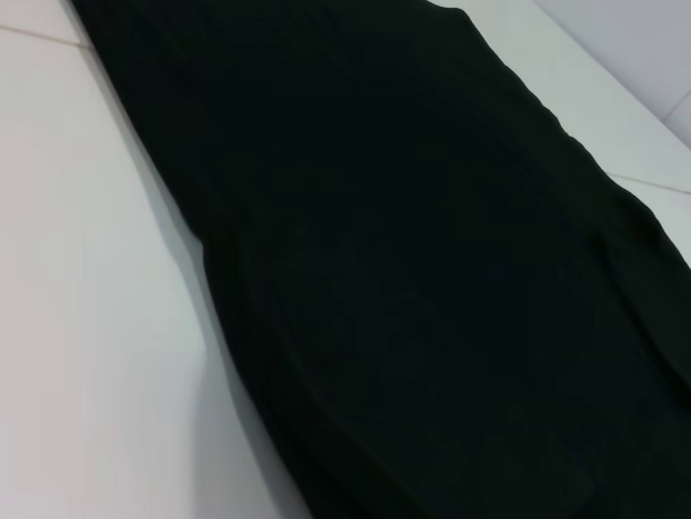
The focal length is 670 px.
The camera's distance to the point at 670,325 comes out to 485 mm.
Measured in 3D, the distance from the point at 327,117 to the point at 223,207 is 157 mm.
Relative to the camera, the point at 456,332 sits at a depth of 354 mm.
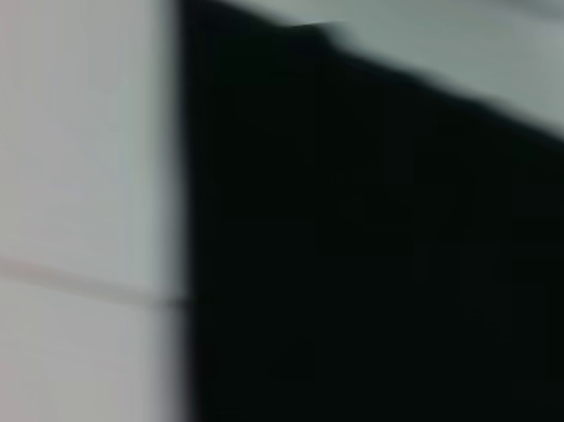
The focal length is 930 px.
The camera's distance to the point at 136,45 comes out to 569 mm.
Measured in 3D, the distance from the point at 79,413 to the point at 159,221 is 123 mm.
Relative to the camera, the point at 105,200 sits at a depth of 446 mm.
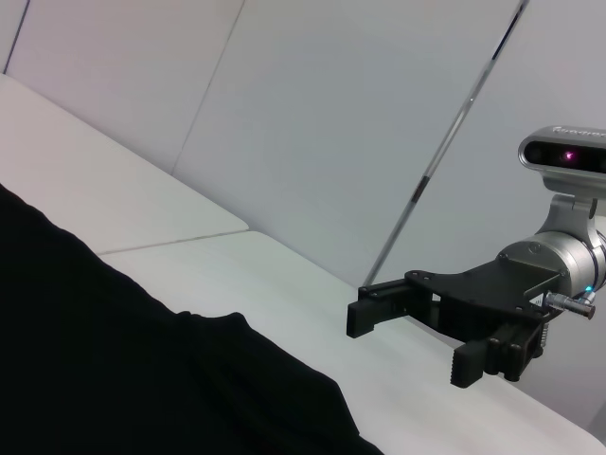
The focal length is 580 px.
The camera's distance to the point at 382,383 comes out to 618 mm.
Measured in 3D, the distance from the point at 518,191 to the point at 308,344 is 388 mm.
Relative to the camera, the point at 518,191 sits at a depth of 802 mm.
